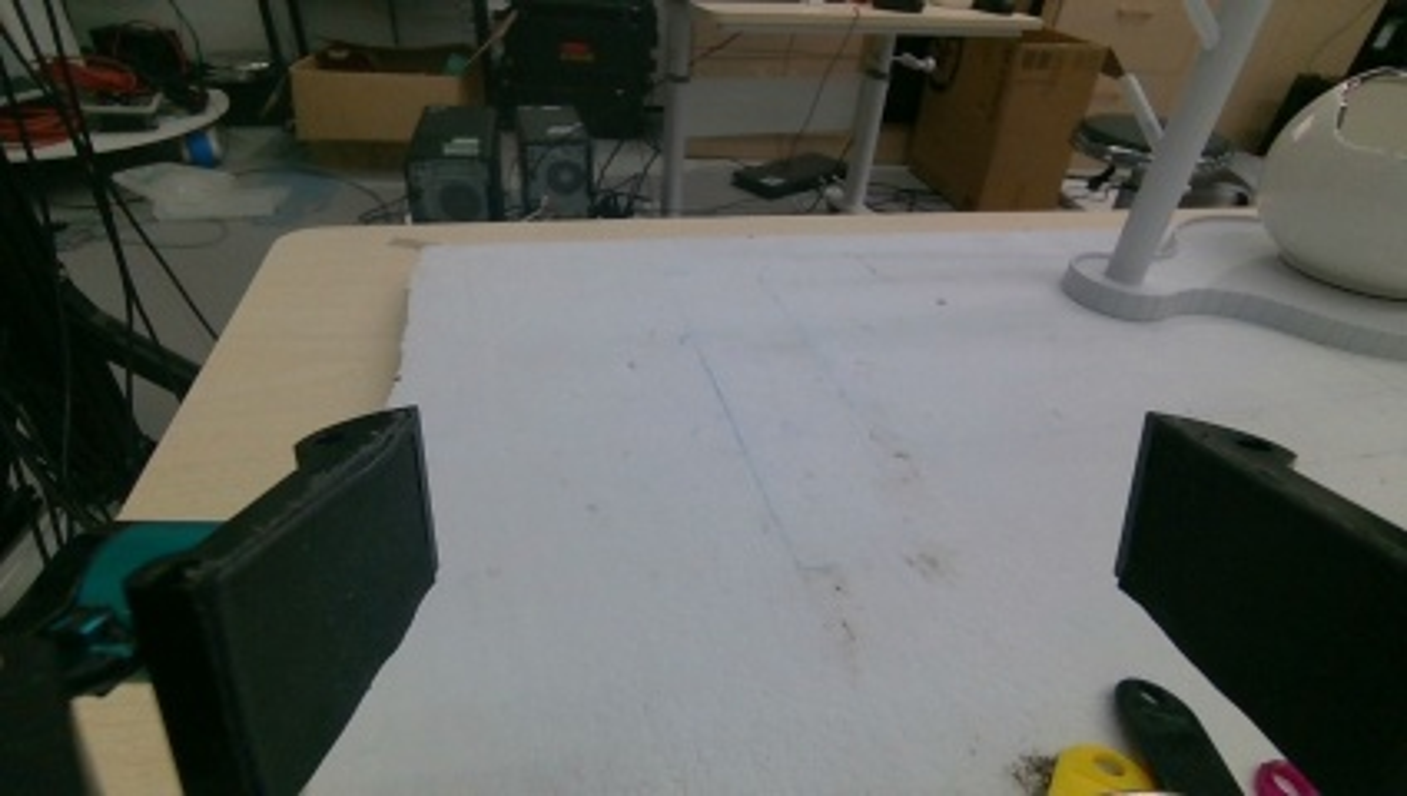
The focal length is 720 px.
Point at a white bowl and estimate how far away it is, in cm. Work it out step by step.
Position in the image: (1332, 197)
Endpoints: (1332, 91), (1332, 283)
Apparent span = 283 − 91 = 192 px
Real span ≈ 10.6 cm
Distance from the camera = focal length × real span ÷ apparent span = 720 × 10.6 ÷ 192 = 39.8 cm
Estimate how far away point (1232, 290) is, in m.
0.401
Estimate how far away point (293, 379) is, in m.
0.328
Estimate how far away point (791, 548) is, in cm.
23.9
